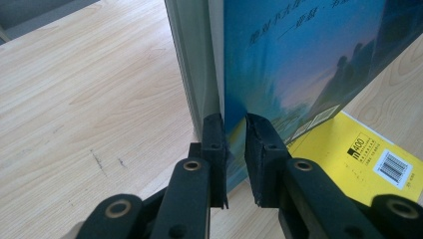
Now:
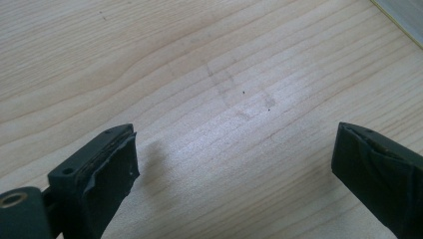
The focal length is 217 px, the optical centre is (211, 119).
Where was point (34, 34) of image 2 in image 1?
[26, 227]
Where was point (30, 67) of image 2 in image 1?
out of view
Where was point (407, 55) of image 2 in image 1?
[241, 187]
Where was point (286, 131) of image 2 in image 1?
out of view
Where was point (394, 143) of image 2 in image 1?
on the gripper
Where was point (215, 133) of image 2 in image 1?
out of view
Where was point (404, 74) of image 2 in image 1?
[240, 199]
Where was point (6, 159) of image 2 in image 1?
out of view
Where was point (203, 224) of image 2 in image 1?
out of view
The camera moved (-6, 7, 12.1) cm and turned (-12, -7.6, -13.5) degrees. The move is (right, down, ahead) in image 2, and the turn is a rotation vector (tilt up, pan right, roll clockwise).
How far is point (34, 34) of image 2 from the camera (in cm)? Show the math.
In image 1: (26, 227)
Lens distortion: small
Without the rotation = (26, 227) rotated by (12, 7.6, 13.5) degrees = (67, 133)
Disparity in y = 133 − 34 = 99 px
Pixels from centre = 133 − 119 = 14 px
Depth = (focal length × move down − pixels from centre × move ahead) / disparity = (217 × 7 − 14 × 12.1) / 99 = (1519 − 169.4) / 99 = 1349.6 / 99 = 13.6 cm
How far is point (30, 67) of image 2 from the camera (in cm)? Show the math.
In image 1: out of view, so can't triangulate
Estimated depth ≈ 12.8 cm
